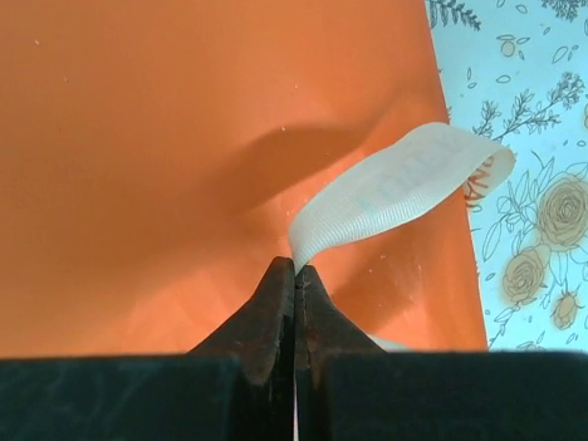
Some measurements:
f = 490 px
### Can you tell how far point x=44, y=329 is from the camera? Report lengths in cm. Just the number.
18.0

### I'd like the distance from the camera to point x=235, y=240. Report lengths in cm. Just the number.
19.5

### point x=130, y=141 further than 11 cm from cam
yes

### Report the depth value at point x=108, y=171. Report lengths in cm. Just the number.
17.7

